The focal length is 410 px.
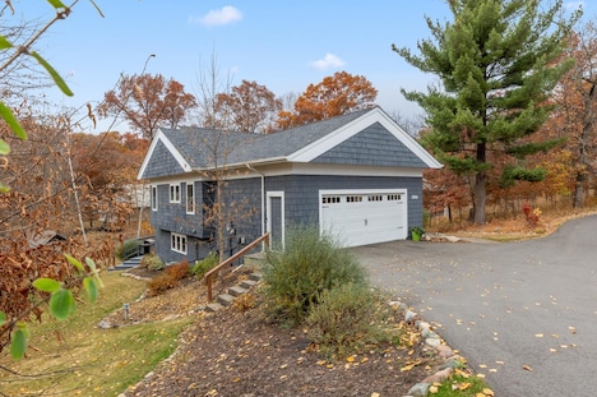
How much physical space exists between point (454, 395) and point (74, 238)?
3670 millimetres

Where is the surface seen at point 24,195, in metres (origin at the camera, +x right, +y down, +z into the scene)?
(-2.05, -0.02, 3.26)

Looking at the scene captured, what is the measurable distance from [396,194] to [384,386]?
36.4 feet

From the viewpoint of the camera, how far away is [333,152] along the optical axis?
505 inches

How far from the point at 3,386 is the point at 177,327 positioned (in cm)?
300

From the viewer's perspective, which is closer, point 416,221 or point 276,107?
point 416,221

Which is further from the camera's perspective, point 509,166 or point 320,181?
point 509,166

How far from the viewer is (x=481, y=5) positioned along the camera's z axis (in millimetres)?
14588

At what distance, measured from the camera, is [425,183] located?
2249cm

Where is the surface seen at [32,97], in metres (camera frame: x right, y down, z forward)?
(-2.93, -1.12, 4.76)

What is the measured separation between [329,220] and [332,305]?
24.3ft

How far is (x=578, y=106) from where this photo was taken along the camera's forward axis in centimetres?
2033

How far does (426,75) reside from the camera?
713 inches

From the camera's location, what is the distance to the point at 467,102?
16.0 metres

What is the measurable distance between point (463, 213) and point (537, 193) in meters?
4.52

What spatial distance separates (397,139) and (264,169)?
4.94 metres

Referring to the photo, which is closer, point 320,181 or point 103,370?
point 103,370

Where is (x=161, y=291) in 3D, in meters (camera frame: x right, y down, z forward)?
(-4.46, 3.05, 13.96)

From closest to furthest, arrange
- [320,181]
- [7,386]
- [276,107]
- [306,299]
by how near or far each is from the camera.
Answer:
[306,299]
[7,386]
[320,181]
[276,107]

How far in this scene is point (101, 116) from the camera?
11.3ft

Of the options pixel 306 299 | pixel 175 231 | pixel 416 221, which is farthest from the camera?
pixel 175 231

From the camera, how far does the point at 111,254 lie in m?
3.61

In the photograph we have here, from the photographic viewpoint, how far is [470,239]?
14105 millimetres
